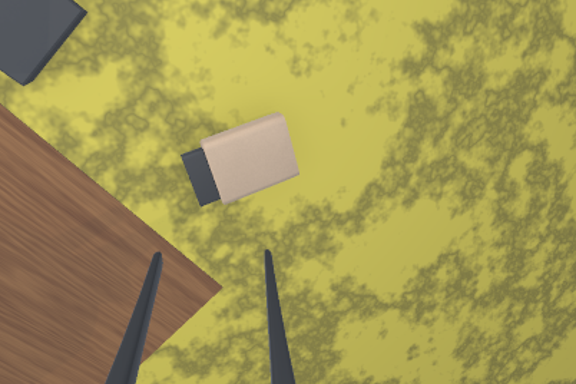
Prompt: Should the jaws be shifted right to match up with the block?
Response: nope

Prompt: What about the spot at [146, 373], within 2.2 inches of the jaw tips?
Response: nope

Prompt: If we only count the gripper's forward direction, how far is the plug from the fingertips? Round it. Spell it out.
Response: two inches

